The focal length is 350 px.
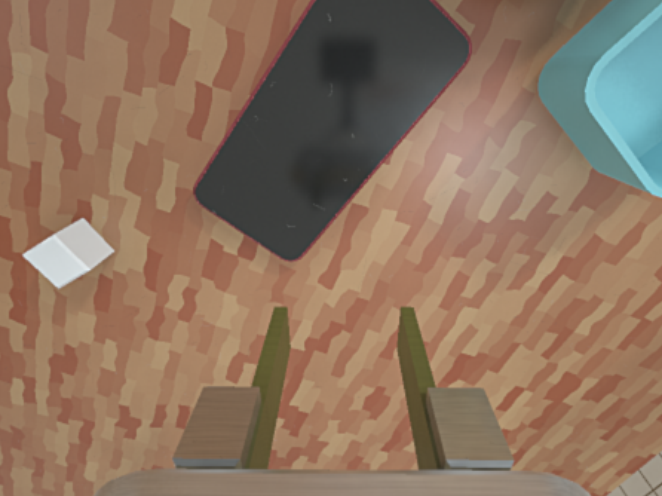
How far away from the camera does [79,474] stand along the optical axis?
1.120 feet

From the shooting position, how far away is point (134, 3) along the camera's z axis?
168 mm

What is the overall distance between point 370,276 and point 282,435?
0.565 feet

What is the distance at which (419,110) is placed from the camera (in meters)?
0.175

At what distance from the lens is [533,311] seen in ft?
0.781

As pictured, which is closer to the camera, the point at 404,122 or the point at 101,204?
the point at 404,122

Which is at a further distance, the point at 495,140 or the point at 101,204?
the point at 101,204

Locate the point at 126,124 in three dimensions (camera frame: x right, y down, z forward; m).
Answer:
(-0.110, -0.067, 0.194)

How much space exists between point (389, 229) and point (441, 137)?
0.199 ft

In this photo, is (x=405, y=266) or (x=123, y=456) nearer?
(x=405, y=266)

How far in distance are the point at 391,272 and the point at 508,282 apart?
0.255ft

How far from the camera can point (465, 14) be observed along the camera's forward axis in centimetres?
16.2

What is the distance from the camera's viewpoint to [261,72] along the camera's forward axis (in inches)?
7.02

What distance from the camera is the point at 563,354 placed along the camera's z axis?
0.834 ft

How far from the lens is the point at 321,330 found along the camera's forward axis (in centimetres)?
25.3

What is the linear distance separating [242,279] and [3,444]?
28.5cm

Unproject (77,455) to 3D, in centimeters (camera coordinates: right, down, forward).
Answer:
(-22.2, 18.3, 32.8)
